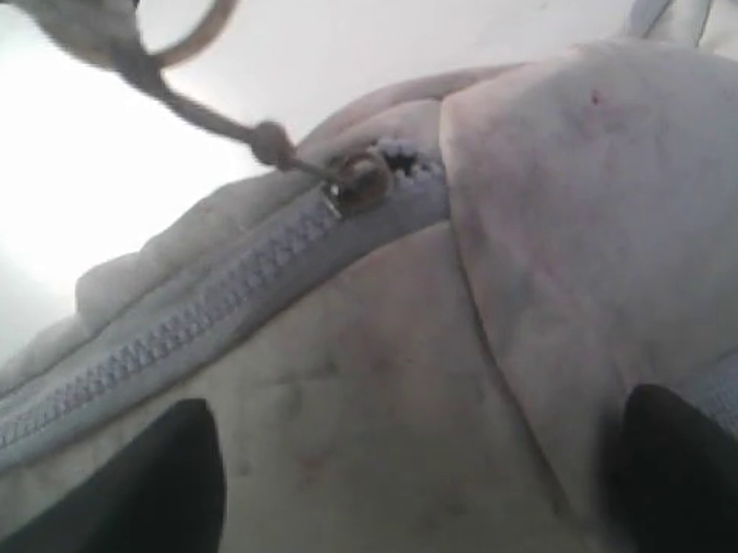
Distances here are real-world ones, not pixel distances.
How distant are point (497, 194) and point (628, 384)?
0.128ft

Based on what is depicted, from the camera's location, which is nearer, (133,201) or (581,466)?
(581,466)

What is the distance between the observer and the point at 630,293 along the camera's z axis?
129 mm

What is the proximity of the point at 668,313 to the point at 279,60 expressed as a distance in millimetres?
388

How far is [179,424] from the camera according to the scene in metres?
0.11

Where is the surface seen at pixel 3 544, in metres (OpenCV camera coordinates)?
(-0.039, 0.028, 0.082)

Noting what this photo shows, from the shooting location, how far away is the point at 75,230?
444mm

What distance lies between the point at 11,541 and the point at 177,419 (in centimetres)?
3.1

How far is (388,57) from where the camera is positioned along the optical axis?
42.8 centimetres

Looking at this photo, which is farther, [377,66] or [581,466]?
[377,66]

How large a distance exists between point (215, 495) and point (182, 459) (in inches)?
0.66

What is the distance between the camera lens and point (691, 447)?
9.4 centimetres

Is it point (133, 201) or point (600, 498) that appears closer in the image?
point (600, 498)

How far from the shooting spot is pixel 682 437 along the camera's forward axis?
96 millimetres

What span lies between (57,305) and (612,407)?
13.88 inches

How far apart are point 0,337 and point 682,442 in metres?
0.39

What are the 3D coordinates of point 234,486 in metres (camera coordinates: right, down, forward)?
(-0.024, 0.037, 0.133)

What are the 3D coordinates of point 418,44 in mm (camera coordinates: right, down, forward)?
(28, -131, 423)

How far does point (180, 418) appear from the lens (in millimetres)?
112

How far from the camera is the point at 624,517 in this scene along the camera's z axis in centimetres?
11.7

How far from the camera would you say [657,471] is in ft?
0.34
